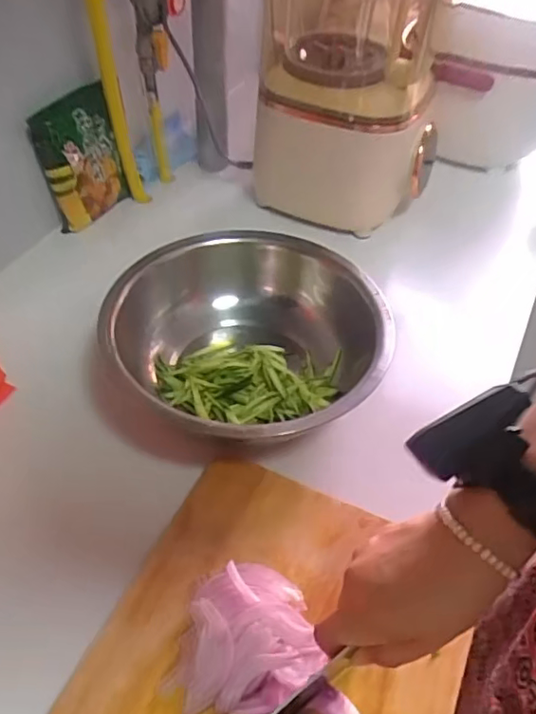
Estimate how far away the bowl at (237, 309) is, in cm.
59.4
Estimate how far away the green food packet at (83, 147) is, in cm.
74.2
